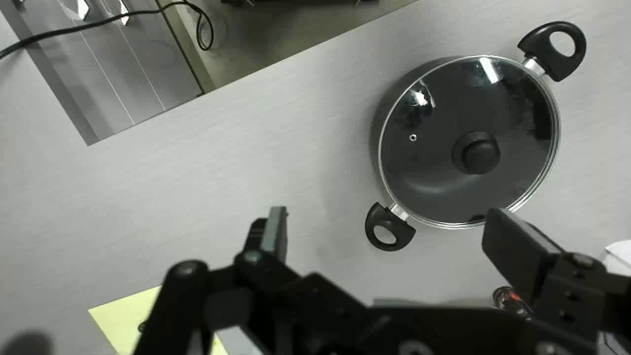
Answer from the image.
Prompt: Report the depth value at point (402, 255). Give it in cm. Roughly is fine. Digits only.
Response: 71

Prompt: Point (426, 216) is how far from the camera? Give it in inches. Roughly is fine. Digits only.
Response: 22

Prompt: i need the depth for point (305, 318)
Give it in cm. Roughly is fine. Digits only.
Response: 9

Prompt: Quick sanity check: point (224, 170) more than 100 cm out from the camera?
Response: no

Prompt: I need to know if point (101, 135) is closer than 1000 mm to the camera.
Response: yes

